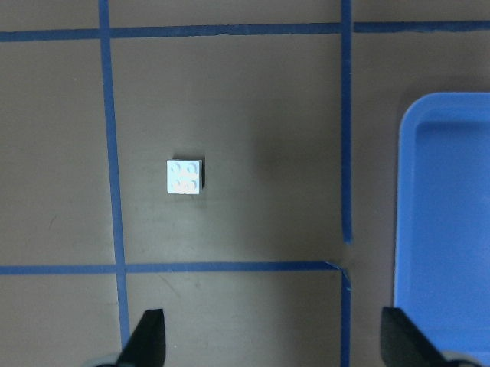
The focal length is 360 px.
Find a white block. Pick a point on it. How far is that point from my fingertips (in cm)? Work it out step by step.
Where the fingertips would meet: at (274, 312), depth ~ 16.0 cm
White block: at (184, 180), depth ~ 35.1 cm
Forward = object depth - fingertip depth = 35.1 - 16.0 = 19.1 cm
Right of the fingertips ~ -7.4 cm
Down from the fingertips ~ -6.2 cm
Distance = sqrt(forward**2 + right**2 + down**2) = sqrt(19.1**2 + (-7.4)**2 + (-6.2)**2) = 21.4 cm
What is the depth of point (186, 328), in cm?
39.1
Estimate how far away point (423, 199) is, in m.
0.365
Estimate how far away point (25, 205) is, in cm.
37.5
